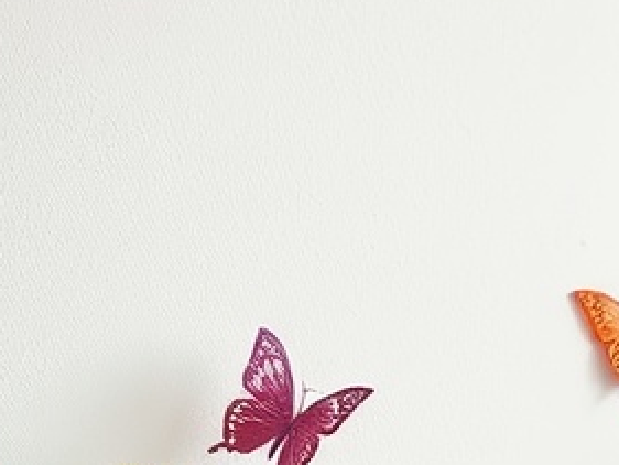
From the lens, the purple cutout butterfly at (x=283, y=411) is about 4.3 ft away.
